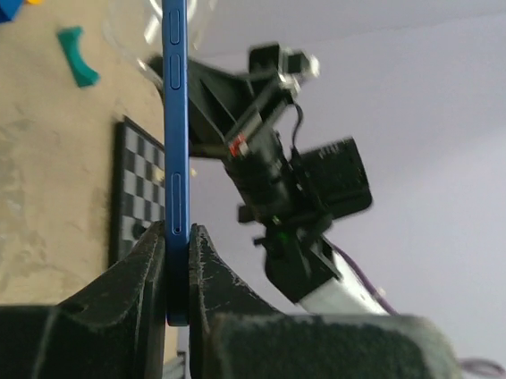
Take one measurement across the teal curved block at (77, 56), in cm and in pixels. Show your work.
Actual size: about 7.7 cm
Opposite edges: (68, 28), (88, 86)
Apparent size = sqrt((88 - 68)^2 + (86 - 28)^2) = 61 px
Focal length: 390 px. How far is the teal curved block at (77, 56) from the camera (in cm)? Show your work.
Distance from the camera = focal length * actual size / apparent size = 390 * 7.7 / 61 = 49.2 cm
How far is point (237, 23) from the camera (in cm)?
88.8
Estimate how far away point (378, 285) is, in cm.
78.8
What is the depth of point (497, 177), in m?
0.783
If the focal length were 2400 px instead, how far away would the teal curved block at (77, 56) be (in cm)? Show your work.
Distance from the camera = focal length * actual size / apparent size = 2400 * 7.7 / 61 = 303.0 cm
